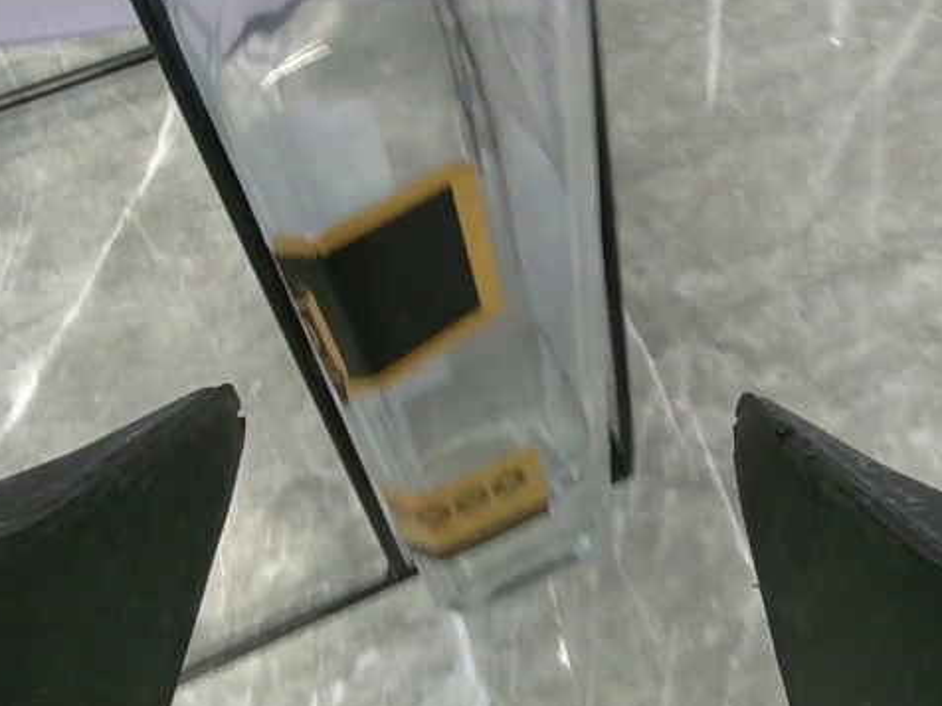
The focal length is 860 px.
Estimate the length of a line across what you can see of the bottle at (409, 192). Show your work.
Actual size ~ 6.7 cm
Endpoints: (275, 252), (592, 113)
Size in the image = sqrt((592 - 275)**2 + (252 - 113)**2) = 346 px
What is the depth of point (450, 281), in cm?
16.1
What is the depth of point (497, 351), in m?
0.180
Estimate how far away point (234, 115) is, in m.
0.140
